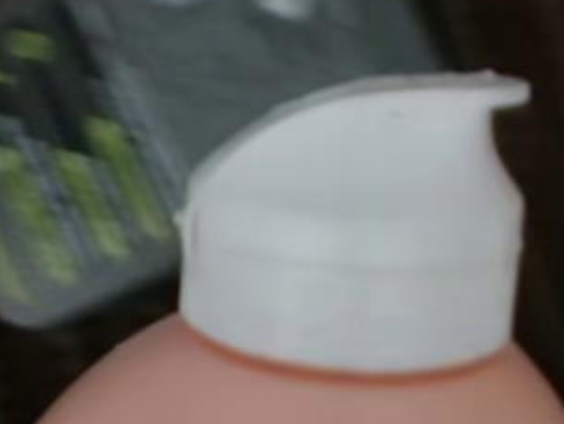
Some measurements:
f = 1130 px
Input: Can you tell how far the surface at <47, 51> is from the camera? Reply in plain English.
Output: Close to 22.1cm.
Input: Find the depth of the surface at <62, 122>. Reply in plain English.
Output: The surface at <62, 122> sits about 21.9cm away.
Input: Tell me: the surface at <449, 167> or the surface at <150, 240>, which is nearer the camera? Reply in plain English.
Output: The surface at <449, 167> is in front.
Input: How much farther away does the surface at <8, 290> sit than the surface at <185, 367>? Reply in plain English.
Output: 12.6cm behind.
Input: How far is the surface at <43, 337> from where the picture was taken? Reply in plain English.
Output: Around 25.8cm.
